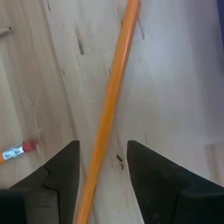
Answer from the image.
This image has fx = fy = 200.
> need to line up on the pencil at (x=110, y=118), how much each way
Right: 5 mm, then up: 9 mm
